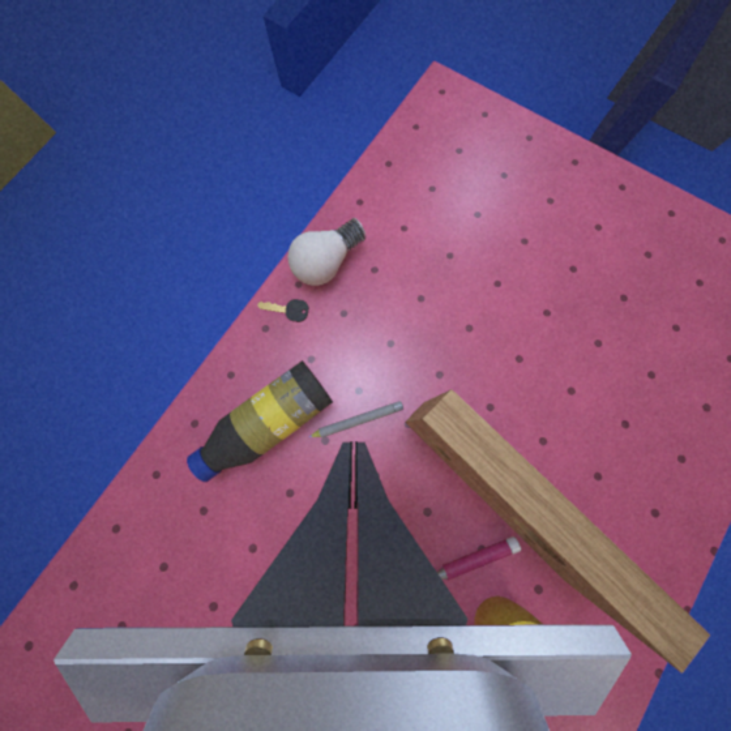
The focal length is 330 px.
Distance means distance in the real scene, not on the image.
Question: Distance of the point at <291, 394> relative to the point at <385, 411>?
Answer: about 4 inches

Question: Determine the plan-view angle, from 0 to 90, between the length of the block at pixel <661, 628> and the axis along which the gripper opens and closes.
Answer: about 44°

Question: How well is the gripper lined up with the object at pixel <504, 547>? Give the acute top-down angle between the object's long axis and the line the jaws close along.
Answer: about 21°

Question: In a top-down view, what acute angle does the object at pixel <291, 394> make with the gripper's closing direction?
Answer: about 37°

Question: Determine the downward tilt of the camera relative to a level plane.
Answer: about 80°

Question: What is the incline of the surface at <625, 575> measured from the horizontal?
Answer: about 0°

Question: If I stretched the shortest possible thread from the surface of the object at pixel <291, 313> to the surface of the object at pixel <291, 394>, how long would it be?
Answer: about 2 inches

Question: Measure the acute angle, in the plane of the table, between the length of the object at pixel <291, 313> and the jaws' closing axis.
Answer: about 9°

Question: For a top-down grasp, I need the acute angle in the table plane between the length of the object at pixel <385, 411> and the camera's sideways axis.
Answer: about 19°

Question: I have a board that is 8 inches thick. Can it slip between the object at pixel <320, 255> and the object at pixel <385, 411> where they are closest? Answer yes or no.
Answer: no

